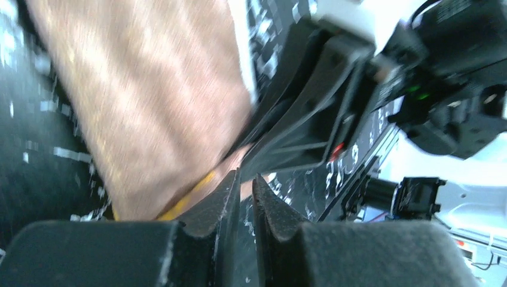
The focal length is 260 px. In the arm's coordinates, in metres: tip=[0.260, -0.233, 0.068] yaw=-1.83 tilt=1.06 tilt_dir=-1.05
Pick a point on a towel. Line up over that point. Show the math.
Towel: pixel (149, 89)
Where the gripper would land: (198, 165)
Error right in the image ≈ -0.029 m
Error up in the image ≈ 0.050 m
Image right, in the arm's axes = (cos(yaw), sin(yaw)) = (cos(-1.83), sin(-1.83)) = (-0.256, -0.967)
Image up, in the arm's axes = (-sin(yaw), cos(yaw)) = (0.967, -0.256)
Move = error right × image right + error up × image up = -0.029 × (-0.256, -0.967) + 0.050 × (0.967, -0.256) = (0.056, 0.015) m
Target = tip + move = (0.260, -0.233) + (0.056, 0.015) = (0.316, -0.218) m
Length of the move = √(0.056² + 0.015²) = 0.058 m
Lined up before the move (within 0.02 m)? 0.058 ≥ 0.02, so no
